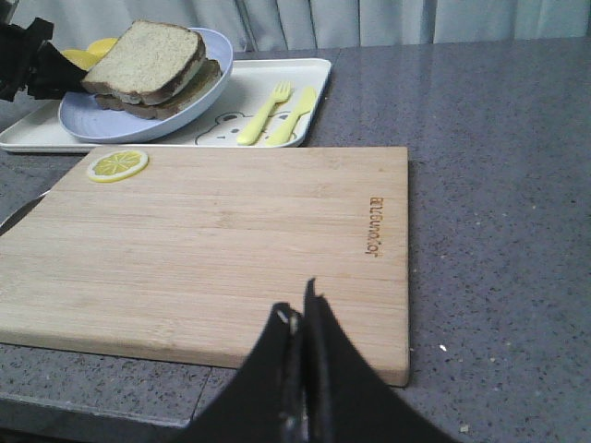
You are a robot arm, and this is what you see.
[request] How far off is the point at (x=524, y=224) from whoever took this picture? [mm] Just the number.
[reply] 349
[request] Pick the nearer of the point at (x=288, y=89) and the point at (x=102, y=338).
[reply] point at (x=102, y=338)
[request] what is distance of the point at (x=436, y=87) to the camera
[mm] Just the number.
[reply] 578
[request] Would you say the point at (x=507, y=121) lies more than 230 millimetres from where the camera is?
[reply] yes
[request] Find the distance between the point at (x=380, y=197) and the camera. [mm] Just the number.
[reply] 368
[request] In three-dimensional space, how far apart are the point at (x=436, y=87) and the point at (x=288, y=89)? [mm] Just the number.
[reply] 188
